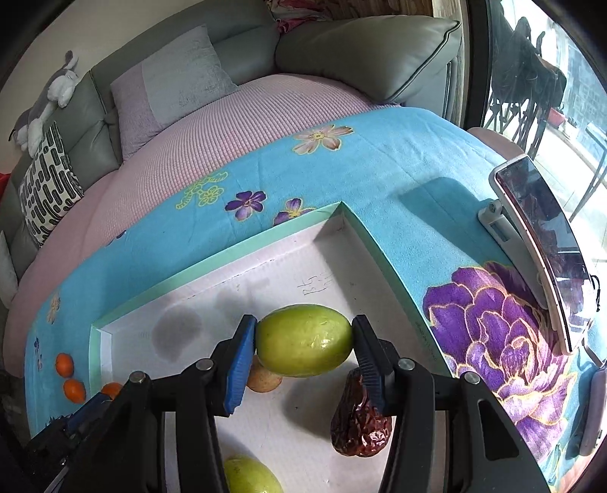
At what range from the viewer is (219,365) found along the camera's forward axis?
0.253ft

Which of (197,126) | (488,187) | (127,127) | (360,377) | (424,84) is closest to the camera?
(360,377)

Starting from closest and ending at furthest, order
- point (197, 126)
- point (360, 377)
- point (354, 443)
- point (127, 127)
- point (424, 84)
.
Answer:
1. point (354, 443)
2. point (360, 377)
3. point (424, 84)
4. point (197, 126)
5. point (127, 127)

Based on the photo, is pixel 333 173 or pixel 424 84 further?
pixel 424 84

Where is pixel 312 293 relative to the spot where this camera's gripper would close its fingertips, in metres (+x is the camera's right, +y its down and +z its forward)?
(0.006, -0.013, 0.038)

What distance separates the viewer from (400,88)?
30.2cm

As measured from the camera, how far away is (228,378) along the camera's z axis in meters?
0.071

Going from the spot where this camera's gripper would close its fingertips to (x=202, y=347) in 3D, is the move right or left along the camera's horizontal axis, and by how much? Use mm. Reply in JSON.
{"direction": "left", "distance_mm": 80}

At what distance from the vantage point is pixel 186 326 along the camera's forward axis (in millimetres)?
177

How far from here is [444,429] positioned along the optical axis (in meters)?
0.096

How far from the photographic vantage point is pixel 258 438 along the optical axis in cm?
12.1

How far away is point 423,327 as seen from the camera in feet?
0.376

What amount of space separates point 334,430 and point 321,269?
0.114m

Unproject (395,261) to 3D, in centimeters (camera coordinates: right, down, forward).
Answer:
(6.9, 0.0, 16.3)

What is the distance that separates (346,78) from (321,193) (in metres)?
0.352

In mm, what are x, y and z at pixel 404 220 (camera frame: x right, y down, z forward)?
(85, -34, 179)

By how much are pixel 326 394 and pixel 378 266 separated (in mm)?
90

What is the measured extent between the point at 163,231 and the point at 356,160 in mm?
246

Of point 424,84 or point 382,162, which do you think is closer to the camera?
point 382,162

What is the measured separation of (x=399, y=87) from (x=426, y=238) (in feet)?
1.084

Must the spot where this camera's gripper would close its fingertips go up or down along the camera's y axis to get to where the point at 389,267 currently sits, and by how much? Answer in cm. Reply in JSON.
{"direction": "up", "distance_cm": 3.3}

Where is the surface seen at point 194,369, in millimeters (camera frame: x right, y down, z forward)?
(-39, 39, 71)

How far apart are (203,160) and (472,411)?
16.46 inches

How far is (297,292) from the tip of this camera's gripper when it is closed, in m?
0.044

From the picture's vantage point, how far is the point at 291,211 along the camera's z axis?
8.52 inches

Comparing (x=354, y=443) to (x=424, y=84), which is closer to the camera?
(x=354, y=443)

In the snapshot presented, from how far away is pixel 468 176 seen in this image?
18.9 centimetres
